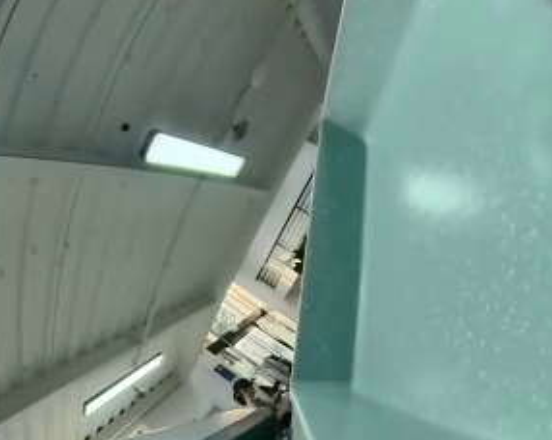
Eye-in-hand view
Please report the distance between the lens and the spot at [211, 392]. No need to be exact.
177 inches
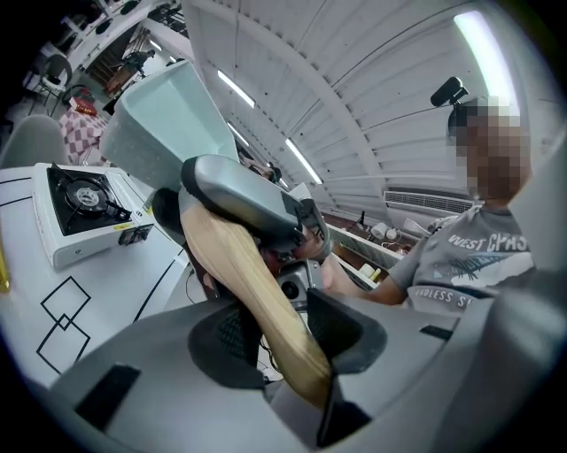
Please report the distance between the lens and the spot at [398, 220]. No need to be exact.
72 inches
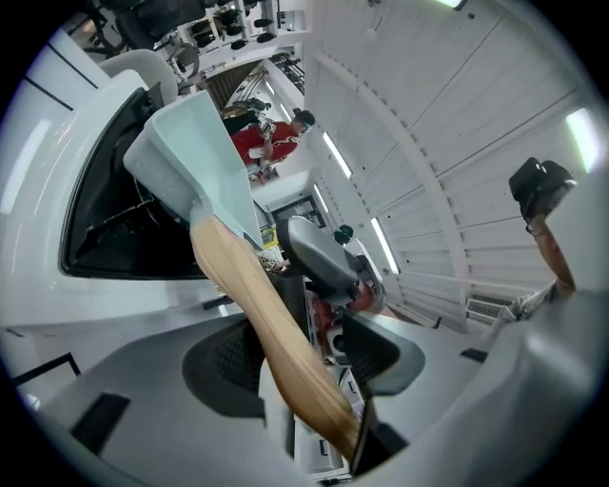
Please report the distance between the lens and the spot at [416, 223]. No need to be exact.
83 inches
